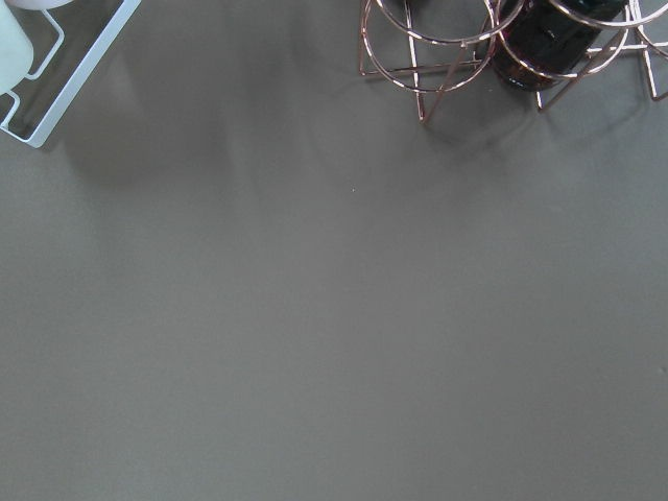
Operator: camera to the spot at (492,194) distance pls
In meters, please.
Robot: Approximately 0.363 meters.
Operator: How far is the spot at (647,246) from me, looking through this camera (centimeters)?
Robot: Approximately 35.8 centimeters.
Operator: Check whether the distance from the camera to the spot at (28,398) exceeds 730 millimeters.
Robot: Nope.
